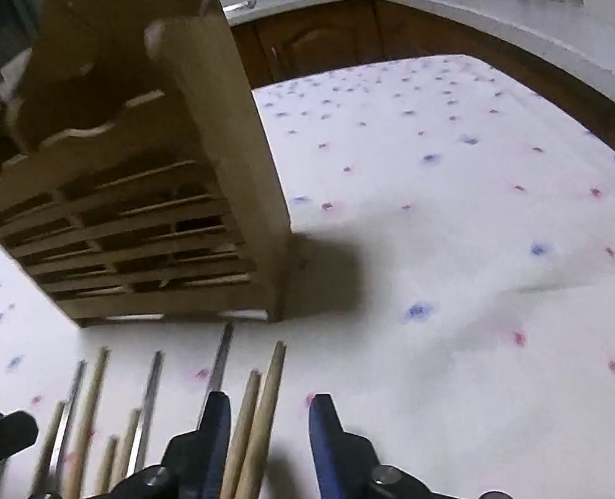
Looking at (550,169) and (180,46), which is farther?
(550,169)

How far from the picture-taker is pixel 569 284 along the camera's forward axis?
154 mm

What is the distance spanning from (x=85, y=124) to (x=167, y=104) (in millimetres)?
68

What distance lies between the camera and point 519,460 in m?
0.107

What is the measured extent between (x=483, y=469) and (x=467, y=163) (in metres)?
0.194

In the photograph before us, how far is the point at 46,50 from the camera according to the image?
147 millimetres

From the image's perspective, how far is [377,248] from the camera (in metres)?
0.201

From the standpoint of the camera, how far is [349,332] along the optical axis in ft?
0.545

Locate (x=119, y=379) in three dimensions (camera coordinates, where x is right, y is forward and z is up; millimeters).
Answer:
(-97, 173, -66)

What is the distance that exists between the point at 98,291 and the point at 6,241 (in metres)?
0.063

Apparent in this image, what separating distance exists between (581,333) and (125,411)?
21.7 cm

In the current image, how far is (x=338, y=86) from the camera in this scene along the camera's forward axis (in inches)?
15.74

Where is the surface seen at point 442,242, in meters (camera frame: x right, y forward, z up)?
(0.071, 0.193, 0.005)

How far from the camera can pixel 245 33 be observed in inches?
39.72

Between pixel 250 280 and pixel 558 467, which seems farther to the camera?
pixel 250 280

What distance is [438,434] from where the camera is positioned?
123 mm

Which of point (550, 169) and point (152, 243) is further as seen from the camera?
point (550, 169)

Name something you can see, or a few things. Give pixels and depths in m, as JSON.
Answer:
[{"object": "wooden utensil holder", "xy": [147, 203], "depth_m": 0.140}]
